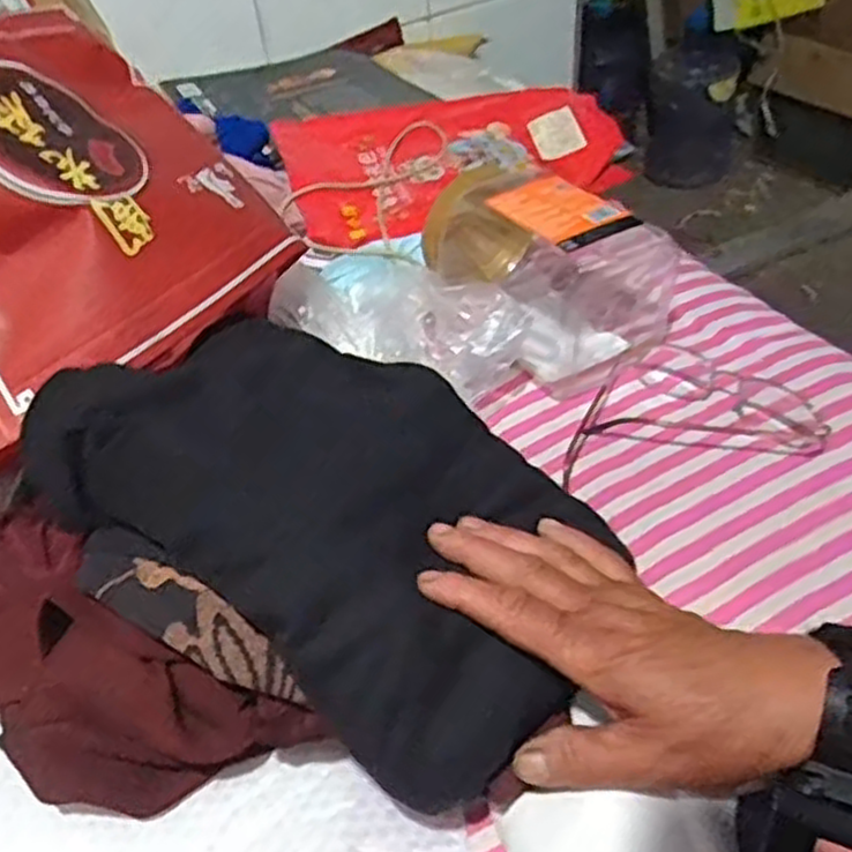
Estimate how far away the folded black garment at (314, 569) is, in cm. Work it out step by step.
Opposite edges: (56, 373), (564, 712)
Real size ≈ 30.3 cm
Apparent size = √((564 − 56)² + (712 − 373)²) = 611 px
Focal length ≈ 860 px
Depth = focal length × real size / apparent size = 860 × 30.3 / 611 = 42.6 cm
